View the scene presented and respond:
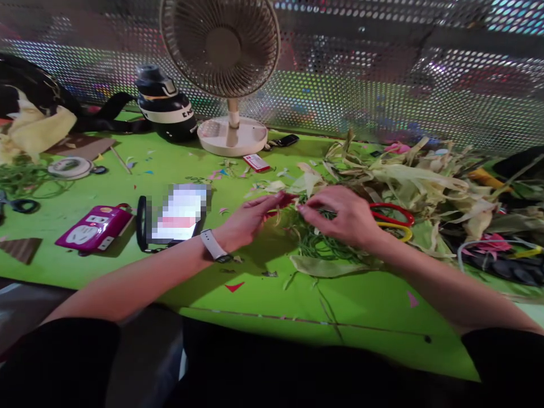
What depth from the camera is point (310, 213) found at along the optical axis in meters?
0.24

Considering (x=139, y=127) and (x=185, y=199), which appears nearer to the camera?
(x=185, y=199)

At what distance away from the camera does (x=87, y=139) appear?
1.453 feet

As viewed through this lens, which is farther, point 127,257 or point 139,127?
point 139,127

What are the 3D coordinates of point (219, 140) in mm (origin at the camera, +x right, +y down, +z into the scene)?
(-138, -220, 457)

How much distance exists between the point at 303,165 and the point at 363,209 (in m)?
0.25

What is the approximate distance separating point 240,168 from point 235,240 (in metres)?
0.26

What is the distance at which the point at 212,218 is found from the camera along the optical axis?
0.35 m

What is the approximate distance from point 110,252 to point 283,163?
1.424 feet

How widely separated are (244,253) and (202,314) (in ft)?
0.40

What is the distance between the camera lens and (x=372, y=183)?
433 millimetres

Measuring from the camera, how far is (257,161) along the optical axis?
1.455ft

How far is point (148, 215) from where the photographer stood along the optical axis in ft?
1.09

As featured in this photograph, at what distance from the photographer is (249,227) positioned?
0.26 meters

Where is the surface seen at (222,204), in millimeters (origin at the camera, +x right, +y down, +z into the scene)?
(-105, 2, 371)

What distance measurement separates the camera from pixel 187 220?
1.137 ft

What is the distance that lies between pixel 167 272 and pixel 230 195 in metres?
0.22

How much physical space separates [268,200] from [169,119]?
0.37 metres

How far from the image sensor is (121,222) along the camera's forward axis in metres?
0.31

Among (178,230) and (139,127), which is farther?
(139,127)

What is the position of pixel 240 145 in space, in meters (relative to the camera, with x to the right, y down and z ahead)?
(-0.080, -0.197, 0.448)
